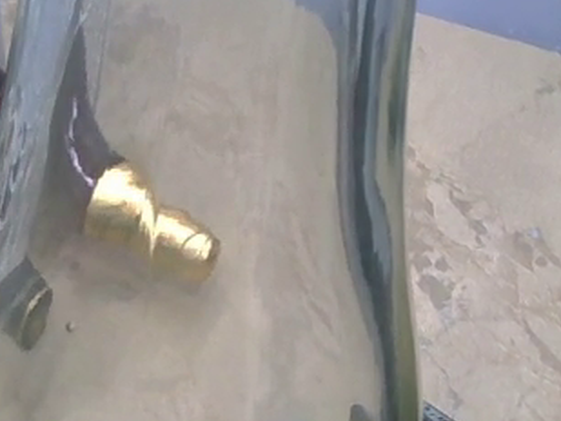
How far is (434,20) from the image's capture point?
59.4 cm

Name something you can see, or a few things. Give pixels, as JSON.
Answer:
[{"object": "glass", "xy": [184, 293]}]

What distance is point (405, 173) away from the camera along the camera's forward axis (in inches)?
17.50

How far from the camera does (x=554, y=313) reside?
1.240 feet

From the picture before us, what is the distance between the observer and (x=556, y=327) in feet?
1.22

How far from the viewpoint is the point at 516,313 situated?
374 mm

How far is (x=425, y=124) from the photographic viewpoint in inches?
19.17

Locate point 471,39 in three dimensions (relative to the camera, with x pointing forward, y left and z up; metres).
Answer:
(0.581, -0.132, 0.120)

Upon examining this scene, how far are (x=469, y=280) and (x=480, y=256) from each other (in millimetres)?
20

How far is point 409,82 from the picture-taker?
1.707ft

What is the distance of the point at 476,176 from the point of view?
1.482ft

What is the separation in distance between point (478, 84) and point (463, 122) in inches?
1.93

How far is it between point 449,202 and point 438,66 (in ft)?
0.48

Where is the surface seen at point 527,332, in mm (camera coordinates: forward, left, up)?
(365, -111, -56)
